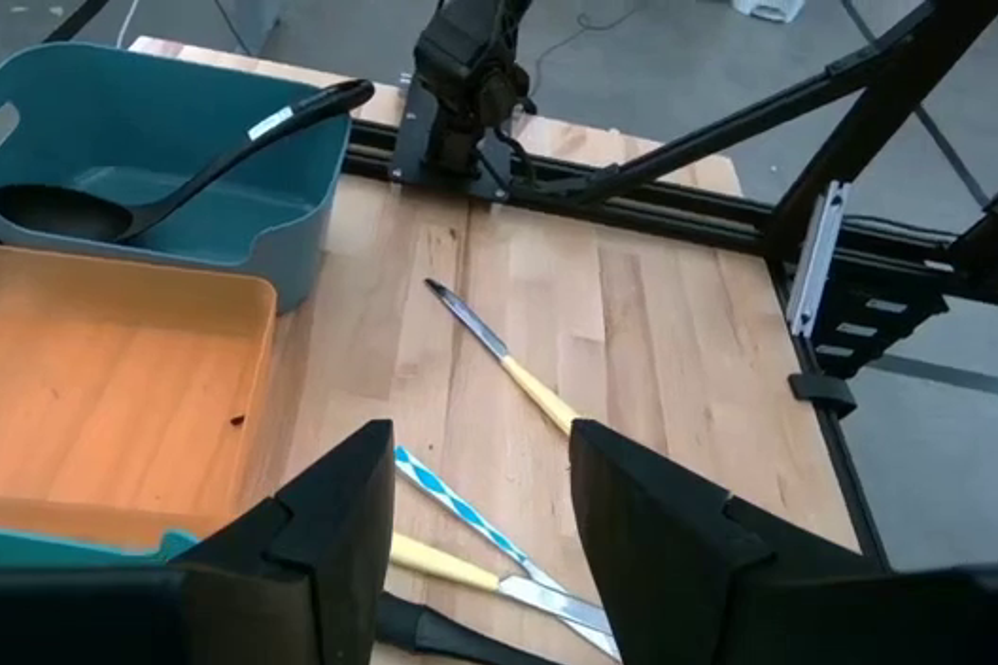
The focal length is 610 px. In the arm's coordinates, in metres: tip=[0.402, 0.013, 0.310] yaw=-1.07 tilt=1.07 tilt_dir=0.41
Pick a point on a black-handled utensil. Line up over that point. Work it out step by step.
Black-handled utensil: at (416, 630)
Going straight down, the gripper lands: below the picture
Error right in the picture ≈ 0.026 m
Error up in the picture ≈ 0.055 m
Picture right, in the arm's axes = (cos(yaw), sin(yaw)) = (cos(-1.07), sin(-1.07)) = (0.480, -0.877)
Picture up, in the arm's axes = (-sin(yaw), cos(yaw)) = (0.877, 0.480)
Move = error right × picture right + error up × picture up = 0.026 × (0.480, -0.877) + 0.055 × (0.877, 0.480) = (0.061, 0.004) m
New position = tip + move = (0.402, 0.013) + (0.061, 0.004) = (0.463, 0.017) m
Length of the move = √(0.061² + 0.004²) = 0.061 m
Lined up before the move (within 0.02 m)? 0.061 ≥ 0.02, so no
